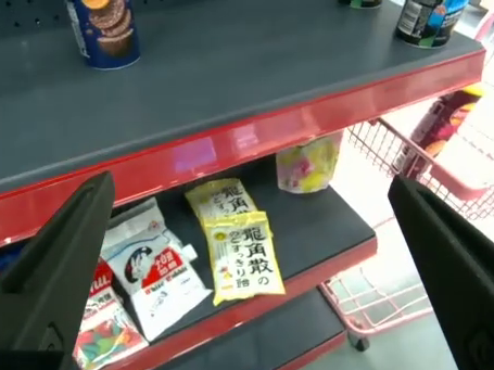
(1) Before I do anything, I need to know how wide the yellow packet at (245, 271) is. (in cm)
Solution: about 12.6 centimeters
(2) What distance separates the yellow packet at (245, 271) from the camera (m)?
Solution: about 0.671 meters
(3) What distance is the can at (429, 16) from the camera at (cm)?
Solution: about 42.1 centimeters
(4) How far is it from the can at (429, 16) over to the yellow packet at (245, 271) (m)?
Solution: about 0.480 meters
